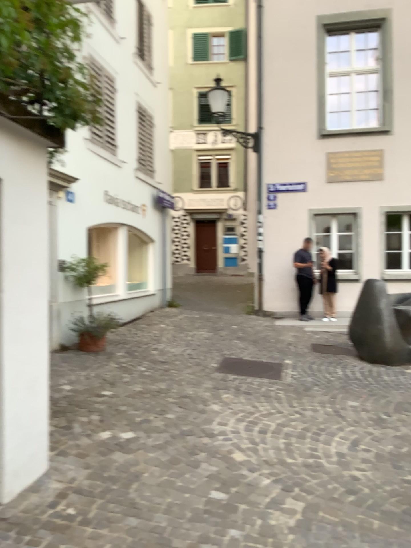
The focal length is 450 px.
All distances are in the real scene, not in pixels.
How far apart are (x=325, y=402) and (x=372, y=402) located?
0.55 meters

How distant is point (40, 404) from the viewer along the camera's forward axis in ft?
9.28

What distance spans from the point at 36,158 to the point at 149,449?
84.8 inches

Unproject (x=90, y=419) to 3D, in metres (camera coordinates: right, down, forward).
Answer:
(-0.97, 1.22, 3.77)

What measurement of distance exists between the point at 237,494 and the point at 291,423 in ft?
4.59

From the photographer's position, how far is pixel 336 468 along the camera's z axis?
3.32m

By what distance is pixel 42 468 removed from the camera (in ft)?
9.36

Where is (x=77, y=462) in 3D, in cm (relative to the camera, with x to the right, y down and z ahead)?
(-87, 127, 304)

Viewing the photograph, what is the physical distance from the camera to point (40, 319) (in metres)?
2.80

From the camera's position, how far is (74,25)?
105 inches

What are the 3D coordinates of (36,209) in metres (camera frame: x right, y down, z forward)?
(-1.03, -0.38, 2.76)

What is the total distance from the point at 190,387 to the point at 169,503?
2.19 m

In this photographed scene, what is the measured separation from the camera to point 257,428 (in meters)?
3.91

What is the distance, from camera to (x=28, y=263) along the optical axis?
2705mm

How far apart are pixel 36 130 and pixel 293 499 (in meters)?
2.76

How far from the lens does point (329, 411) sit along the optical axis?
4.50m

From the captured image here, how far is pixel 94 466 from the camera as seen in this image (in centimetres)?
300
